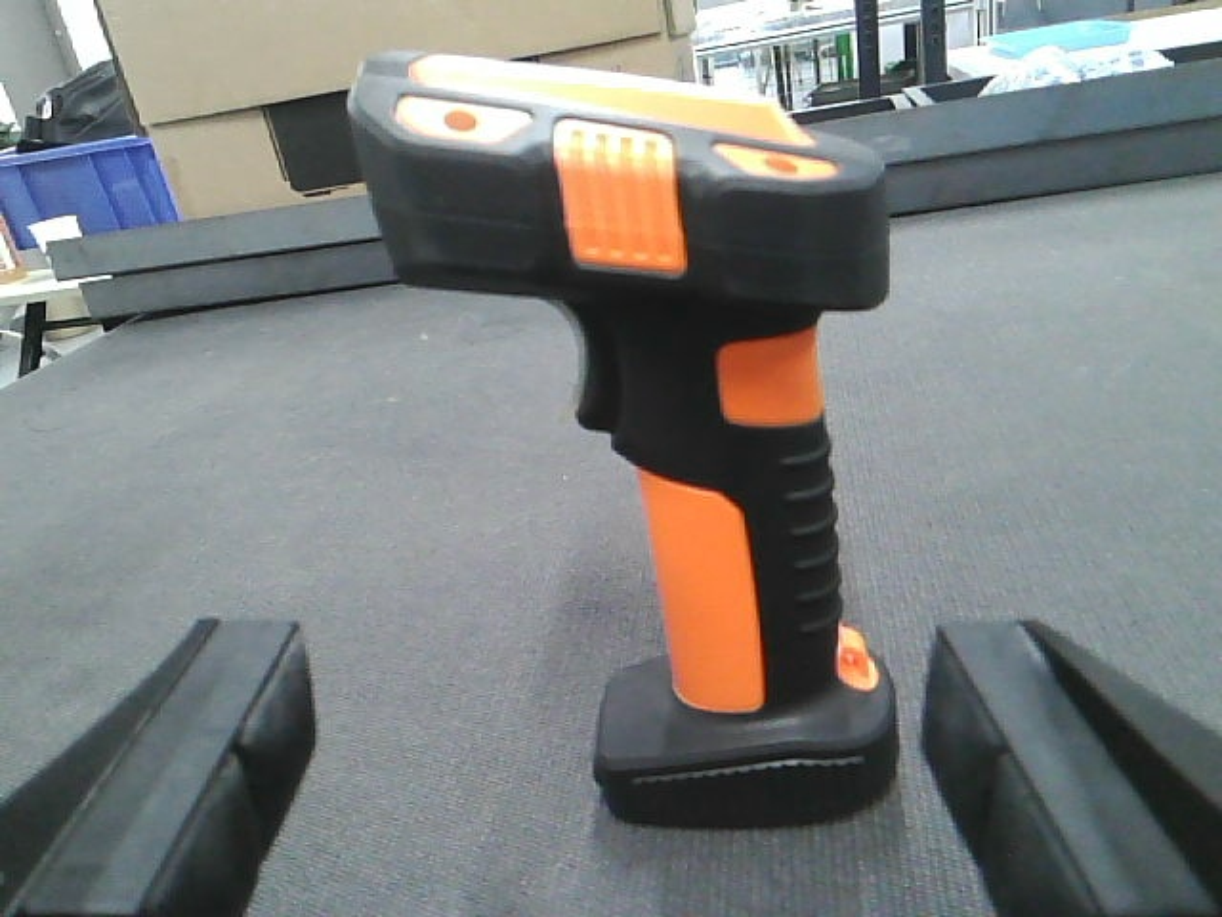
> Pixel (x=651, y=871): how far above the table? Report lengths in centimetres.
0.0 centimeters
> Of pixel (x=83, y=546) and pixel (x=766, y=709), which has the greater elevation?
pixel (x=766, y=709)
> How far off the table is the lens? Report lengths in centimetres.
19.2 centimeters
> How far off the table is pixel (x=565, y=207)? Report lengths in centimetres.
16.0 centimeters
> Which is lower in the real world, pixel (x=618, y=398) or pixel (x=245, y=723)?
pixel (x=618, y=398)
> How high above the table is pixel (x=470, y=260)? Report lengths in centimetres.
15.4 centimeters
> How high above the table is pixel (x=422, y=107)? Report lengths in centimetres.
18.1 centimeters
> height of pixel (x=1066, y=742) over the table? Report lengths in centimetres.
12.5 centimeters
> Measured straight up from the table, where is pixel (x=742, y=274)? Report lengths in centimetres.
14.2 centimeters
